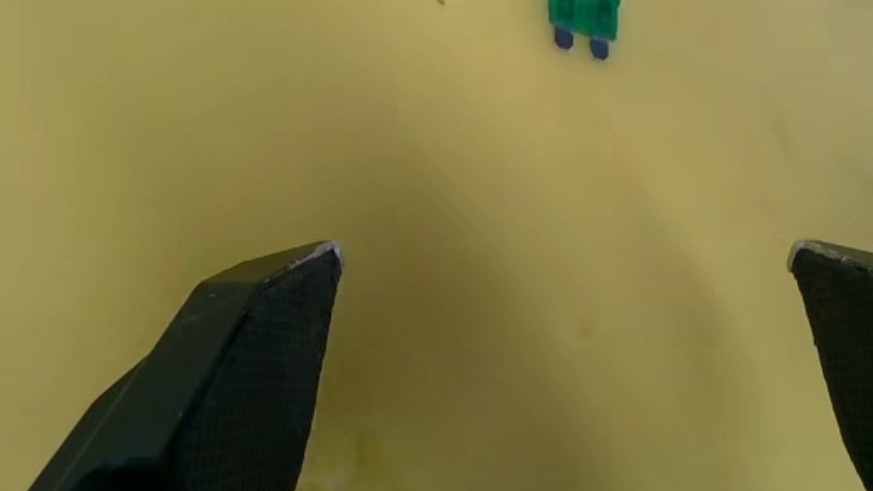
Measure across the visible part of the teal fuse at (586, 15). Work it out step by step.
True span: about 1.7 cm
Edges: (548, 5), (616, 24)
Apparent span = sqrt((616 - 548)^2 + (24 - 5)^2) = 71 px
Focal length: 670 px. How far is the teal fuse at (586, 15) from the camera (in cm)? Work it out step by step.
Distance from the camera = focal length * true span / apparent span = 670 * 1.7 / 71 = 16.0 cm
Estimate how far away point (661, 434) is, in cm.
12.7
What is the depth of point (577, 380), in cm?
12.6
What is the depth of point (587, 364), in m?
0.128
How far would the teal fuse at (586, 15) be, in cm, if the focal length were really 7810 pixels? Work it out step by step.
Distance from the camera = focal length * true span / apparent span = 7810 * 1.7 / 71 = 187.0 cm
